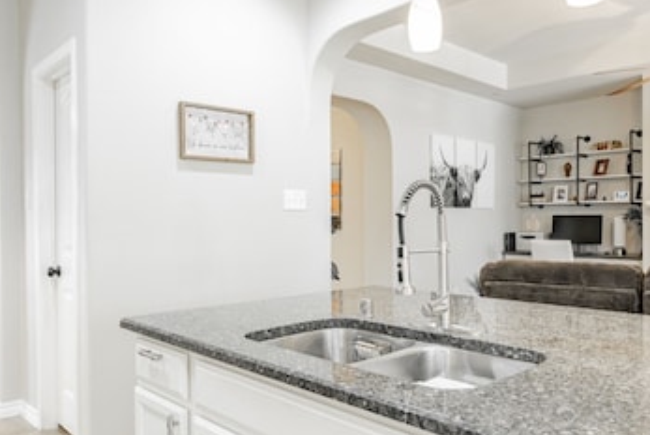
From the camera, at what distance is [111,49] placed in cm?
281

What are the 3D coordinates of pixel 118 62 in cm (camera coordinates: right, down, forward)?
(-101, -76, 284)

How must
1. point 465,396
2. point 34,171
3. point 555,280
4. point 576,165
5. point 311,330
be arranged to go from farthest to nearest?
point 576,165
point 34,171
point 555,280
point 311,330
point 465,396

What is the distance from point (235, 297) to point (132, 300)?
0.61 meters

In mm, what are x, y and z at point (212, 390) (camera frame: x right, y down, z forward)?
(-292, 456, 1489)

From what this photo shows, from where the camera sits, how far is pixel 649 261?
5446 mm

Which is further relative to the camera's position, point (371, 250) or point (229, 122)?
point (371, 250)

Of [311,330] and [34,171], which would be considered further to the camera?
[34,171]

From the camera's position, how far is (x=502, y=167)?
662 centimetres

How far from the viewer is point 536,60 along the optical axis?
220 inches

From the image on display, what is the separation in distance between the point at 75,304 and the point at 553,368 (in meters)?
2.51

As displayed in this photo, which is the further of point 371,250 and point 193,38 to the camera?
point 371,250

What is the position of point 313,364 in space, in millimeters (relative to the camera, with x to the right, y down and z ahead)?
(-23, 334, 1269)

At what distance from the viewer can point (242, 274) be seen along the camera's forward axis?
10.9 feet

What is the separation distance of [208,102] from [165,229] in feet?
2.47

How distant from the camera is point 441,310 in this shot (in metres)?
1.71

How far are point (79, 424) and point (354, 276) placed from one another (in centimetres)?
337

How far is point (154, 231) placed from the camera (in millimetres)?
2953

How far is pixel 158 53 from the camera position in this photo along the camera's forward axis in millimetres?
2976

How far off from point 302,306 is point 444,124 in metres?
4.07

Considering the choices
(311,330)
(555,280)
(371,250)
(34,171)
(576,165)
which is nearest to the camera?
(311,330)

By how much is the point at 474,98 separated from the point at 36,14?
434 centimetres

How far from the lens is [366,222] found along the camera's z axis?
541 centimetres
